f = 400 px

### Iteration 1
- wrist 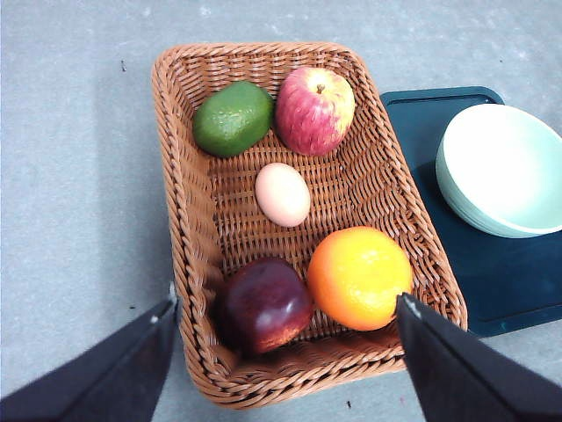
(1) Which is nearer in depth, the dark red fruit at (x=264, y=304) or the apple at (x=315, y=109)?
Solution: the dark red fruit
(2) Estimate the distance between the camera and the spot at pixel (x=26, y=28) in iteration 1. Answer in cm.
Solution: 42.2 centimeters

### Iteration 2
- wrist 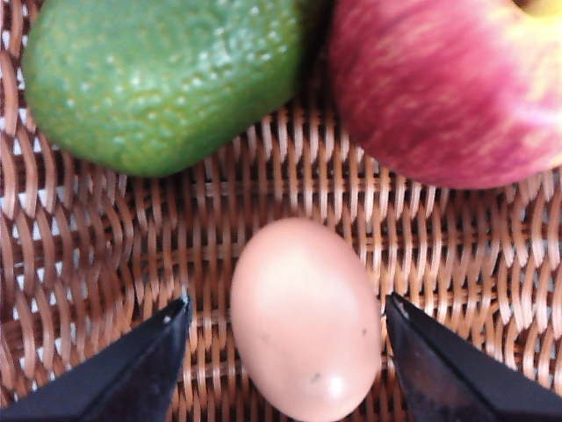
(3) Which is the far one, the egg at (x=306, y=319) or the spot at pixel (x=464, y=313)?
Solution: the spot at pixel (x=464, y=313)
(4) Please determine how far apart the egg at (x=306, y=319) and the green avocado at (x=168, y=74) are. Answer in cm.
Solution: 6.8 centimeters
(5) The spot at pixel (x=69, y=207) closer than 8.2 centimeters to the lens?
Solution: no

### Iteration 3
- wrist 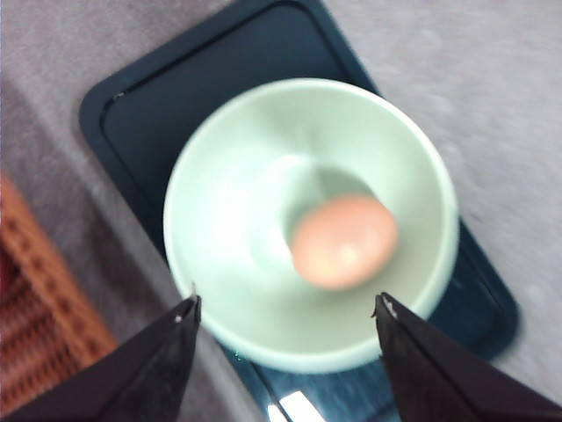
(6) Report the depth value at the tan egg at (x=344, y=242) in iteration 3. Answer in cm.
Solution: 22.6 centimeters
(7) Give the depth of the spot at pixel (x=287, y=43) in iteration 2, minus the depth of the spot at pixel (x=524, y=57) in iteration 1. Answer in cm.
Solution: -44.0 centimeters
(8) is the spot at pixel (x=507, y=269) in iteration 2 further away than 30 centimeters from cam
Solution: no
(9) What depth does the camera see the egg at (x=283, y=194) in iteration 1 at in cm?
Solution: 32.5 centimeters
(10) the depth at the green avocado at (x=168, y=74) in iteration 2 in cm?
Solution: 8.5 centimeters
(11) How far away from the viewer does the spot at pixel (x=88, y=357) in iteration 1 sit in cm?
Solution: 8.9 centimeters
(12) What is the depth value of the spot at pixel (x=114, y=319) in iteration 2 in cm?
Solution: 13.5 centimeters
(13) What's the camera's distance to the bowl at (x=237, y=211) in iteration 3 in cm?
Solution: 23.4 centimeters
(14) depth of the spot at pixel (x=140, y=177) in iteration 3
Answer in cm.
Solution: 24.2 centimeters
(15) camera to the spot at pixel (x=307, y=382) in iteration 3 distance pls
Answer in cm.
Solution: 24.1 centimeters
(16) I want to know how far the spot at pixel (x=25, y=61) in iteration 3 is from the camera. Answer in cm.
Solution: 24.7 centimeters
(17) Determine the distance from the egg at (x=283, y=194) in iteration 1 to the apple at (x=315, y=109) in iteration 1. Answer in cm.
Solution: 7.7 centimeters
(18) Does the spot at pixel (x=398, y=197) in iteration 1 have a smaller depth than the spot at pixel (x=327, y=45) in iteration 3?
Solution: no
